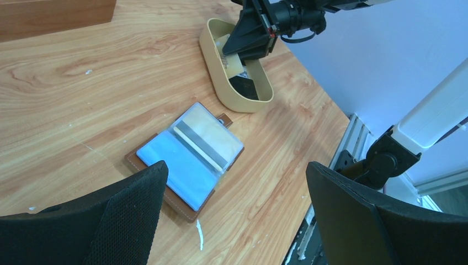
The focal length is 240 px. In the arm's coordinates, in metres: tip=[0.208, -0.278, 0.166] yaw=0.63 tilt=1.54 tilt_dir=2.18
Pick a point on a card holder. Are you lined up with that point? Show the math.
Card holder: pixel (169, 200)
Spot straight below the gripper: (159, 227)
Offset right in the image ≈ 0.000 m
Offset up in the image ≈ 0.024 m
Image right, in the arm's axes = (cos(yaw), sin(yaw)) = (cos(0.63), sin(0.63)) = (0.808, 0.589)
Image up, in the arm's axes = (-sin(yaw), cos(yaw)) = (-0.589, 0.808)
Move = offset right * image right + offset up * image up = 0.000 * (0.808, 0.589) + 0.024 * (-0.589, 0.808) = (-0.014, 0.019) m
Goal = tip + move = (0.208, -0.278) + (-0.014, 0.019) = (0.194, -0.259) m
Distance to move = sqrt((-0.014)^2 + 0.019^2) = 0.024 m
Lined up (within 0.02 m)? 0.024 >= 0.02, so no
